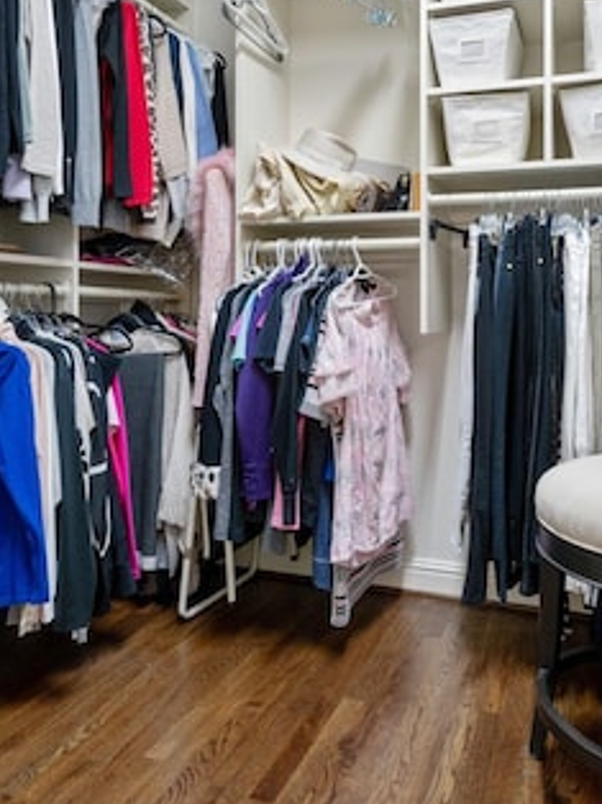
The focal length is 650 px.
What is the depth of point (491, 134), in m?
1.906
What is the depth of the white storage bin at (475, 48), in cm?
190.7
